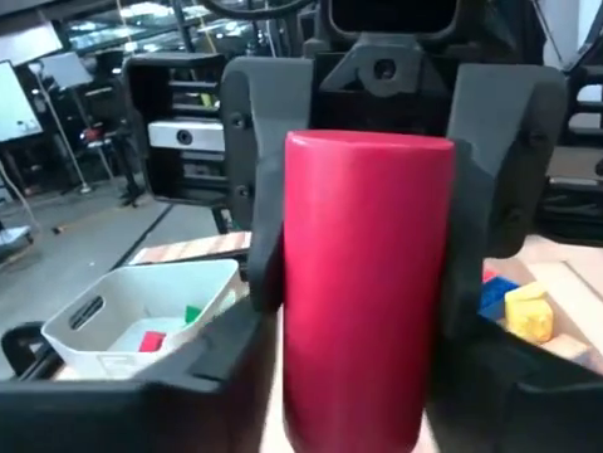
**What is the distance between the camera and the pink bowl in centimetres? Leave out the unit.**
Not in frame.

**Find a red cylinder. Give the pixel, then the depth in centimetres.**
[368, 283], 7 centimetres

